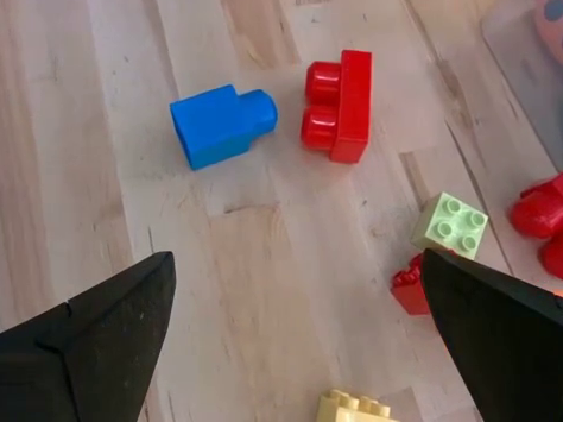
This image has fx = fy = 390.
Question: Estimate how far from the lens the red block at <337, 87> is. No need to be exact.
Answer: about 236mm

Question: will need to grip the blue block at <221, 119>, how wide is it
No need to be exact.
Answer: about 40mm

Question: How far from the lime green block at <451, 226> is the red block at <337, 87>? No need to be exact.
Answer: about 106mm

